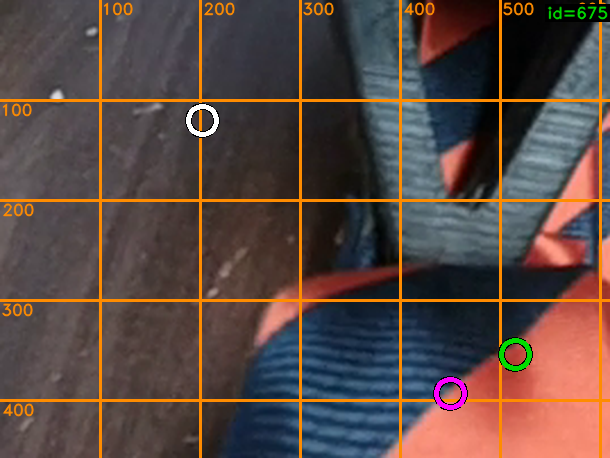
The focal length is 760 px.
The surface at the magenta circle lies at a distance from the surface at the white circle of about 0.105 m.
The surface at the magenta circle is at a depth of 0.065 m.
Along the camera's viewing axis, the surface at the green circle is 0.066 m out.
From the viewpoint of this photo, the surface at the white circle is 0.157 m away.
